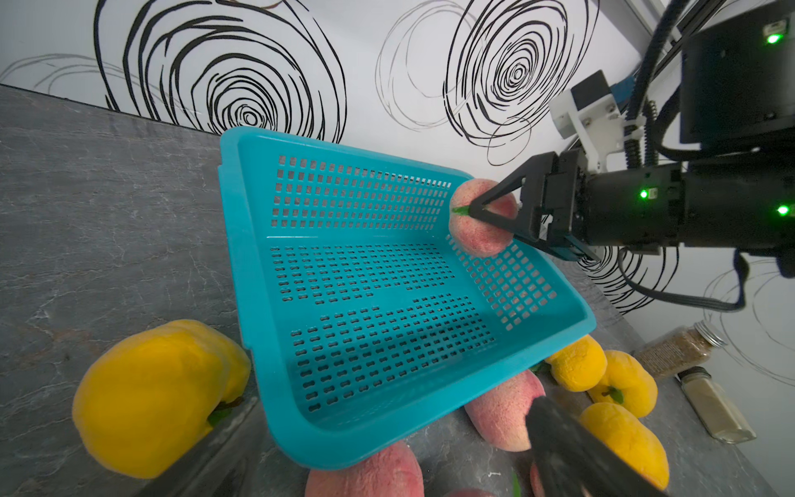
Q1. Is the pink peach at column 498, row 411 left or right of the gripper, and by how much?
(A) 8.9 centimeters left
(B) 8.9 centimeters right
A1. (B) 8.9 centimeters right

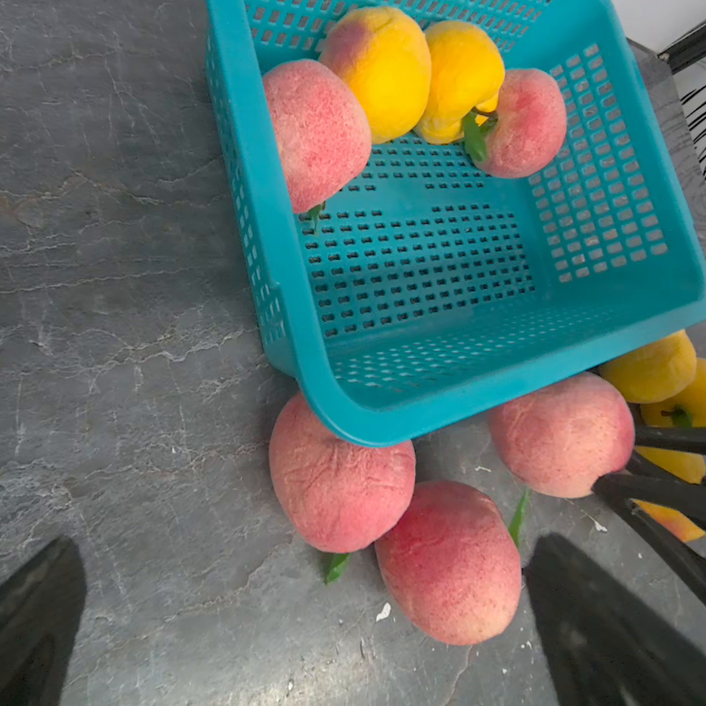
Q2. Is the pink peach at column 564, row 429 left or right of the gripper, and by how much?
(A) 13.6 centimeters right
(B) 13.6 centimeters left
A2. (A) 13.6 centimeters right

